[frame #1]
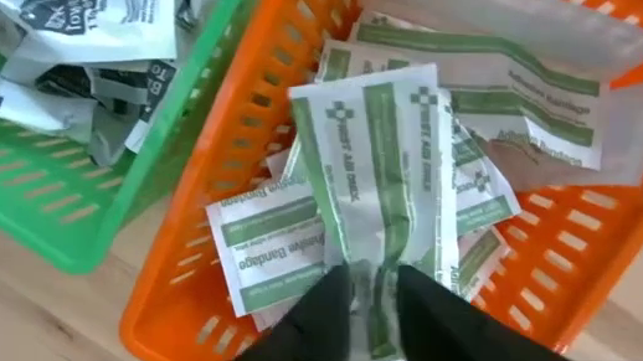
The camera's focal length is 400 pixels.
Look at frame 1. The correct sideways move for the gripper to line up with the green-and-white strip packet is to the right.
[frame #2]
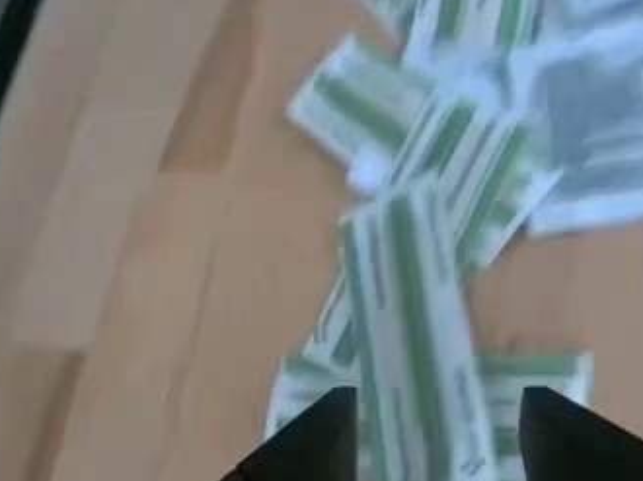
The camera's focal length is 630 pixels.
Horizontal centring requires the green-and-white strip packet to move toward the left.
